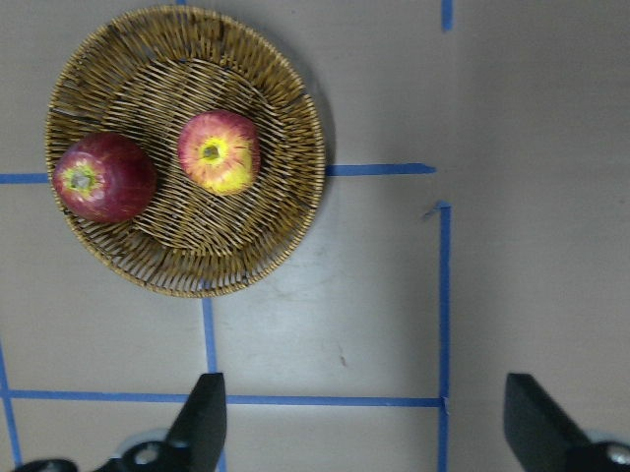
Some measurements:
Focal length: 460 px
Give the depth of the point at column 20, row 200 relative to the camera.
Roughly 18.1 inches.
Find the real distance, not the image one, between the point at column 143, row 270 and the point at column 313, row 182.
Roughly 7.3 inches.
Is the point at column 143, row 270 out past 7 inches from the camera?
Yes.
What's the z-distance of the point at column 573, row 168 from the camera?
Roughly 16.5 inches.
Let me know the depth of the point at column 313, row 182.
Roughly 15.9 inches.
